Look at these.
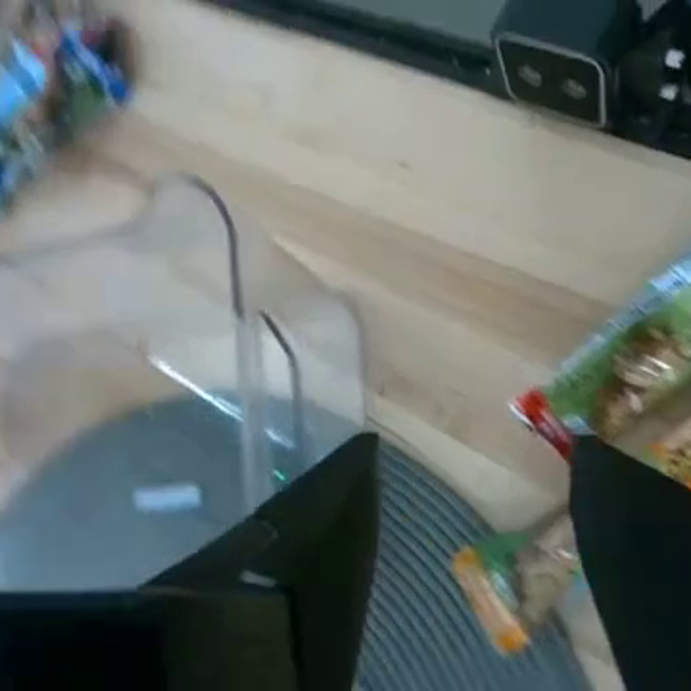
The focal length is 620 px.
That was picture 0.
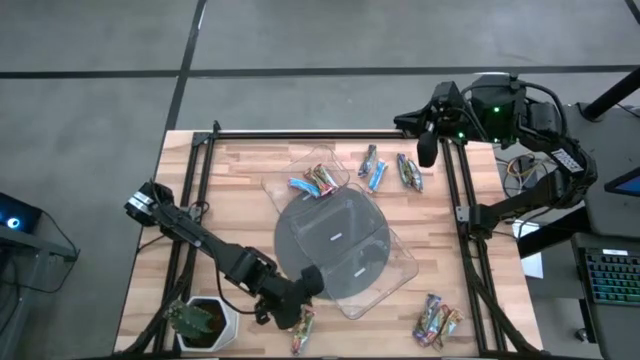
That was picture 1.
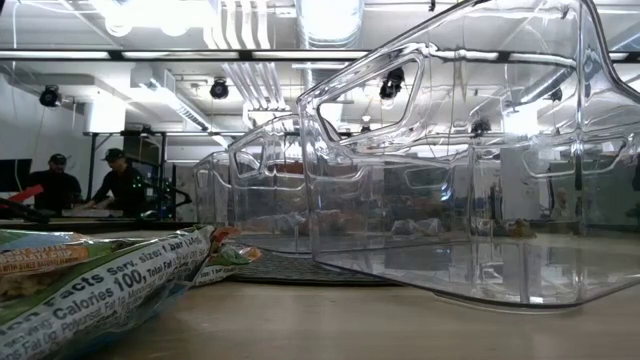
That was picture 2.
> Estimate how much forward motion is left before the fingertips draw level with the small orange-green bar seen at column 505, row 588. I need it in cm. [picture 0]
9 cm.
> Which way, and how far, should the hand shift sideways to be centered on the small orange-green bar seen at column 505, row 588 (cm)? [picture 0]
2 cm to the right.
